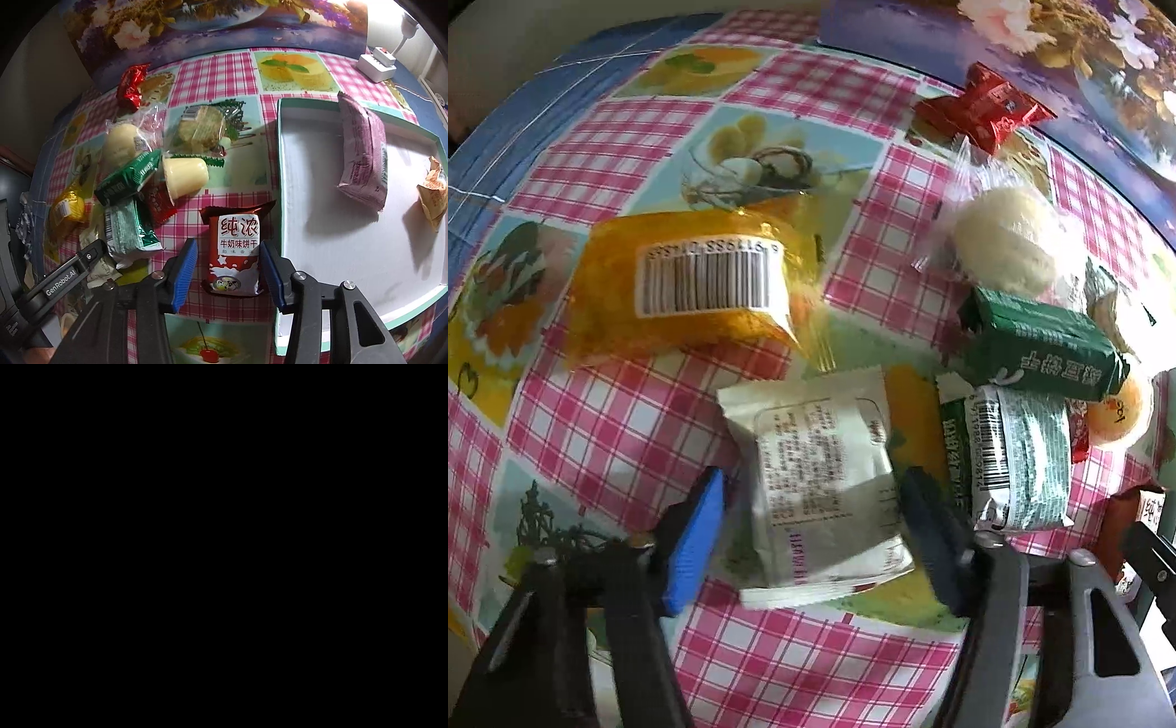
Input: what is distance between the round bun at (x=121, y=142) and the purple packet at (x=362, y=156)
Give it in cm. Number only.
Output: 24.3
Input: does the purple packet at (x=362, y=156) exceed 7 centimeters in distance from the camera
True or false?
Output: true
Input: What's the z-distance of the pudding cup at (x=185, y=174) from the camera? Give it in cm. Number only.
Output: 14.4
